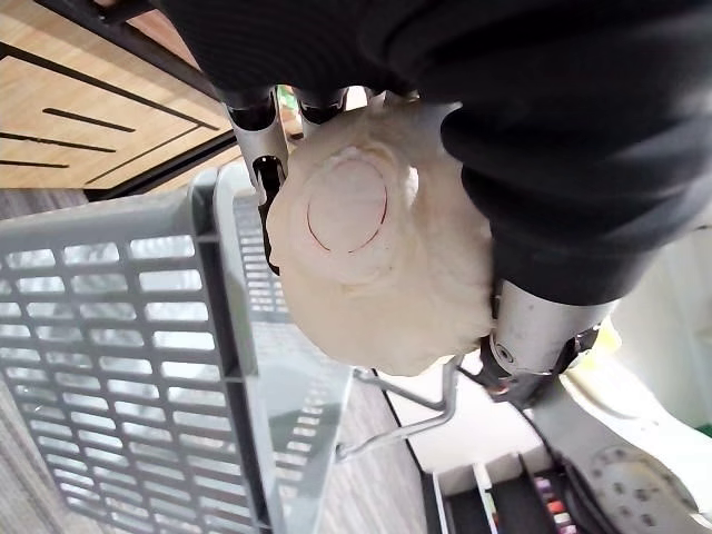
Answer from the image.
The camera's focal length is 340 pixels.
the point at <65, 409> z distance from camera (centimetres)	24
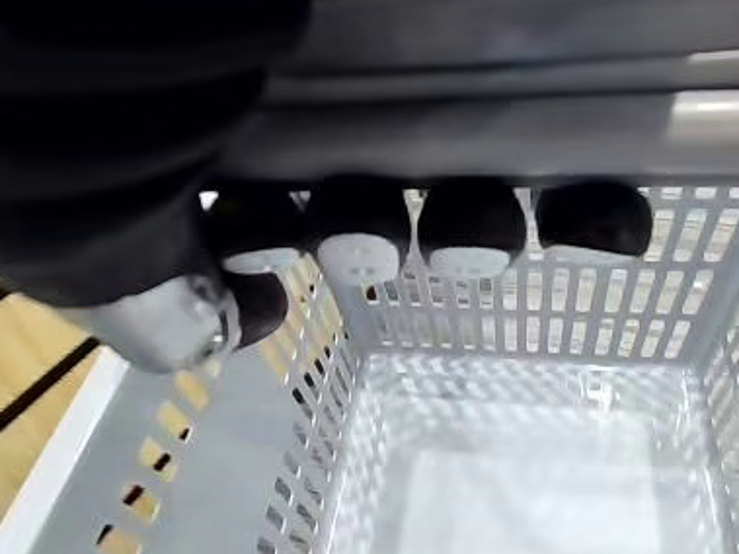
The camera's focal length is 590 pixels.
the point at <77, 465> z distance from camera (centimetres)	17
